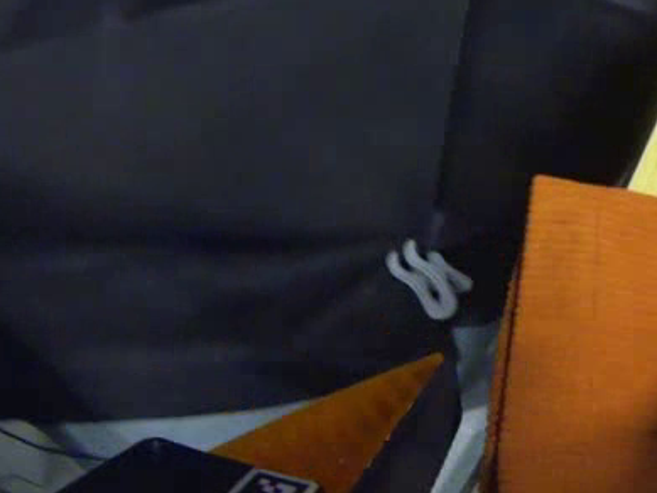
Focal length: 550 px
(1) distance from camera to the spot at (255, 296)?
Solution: Around 73.6 cm
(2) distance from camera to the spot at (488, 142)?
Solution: Around 58.6 cm
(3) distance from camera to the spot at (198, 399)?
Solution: Around 67.9 cm
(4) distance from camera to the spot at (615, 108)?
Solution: Around 53.6 cm
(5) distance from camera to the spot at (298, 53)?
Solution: Around 40.7 cm
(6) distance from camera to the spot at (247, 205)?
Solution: Around 60.9 cm
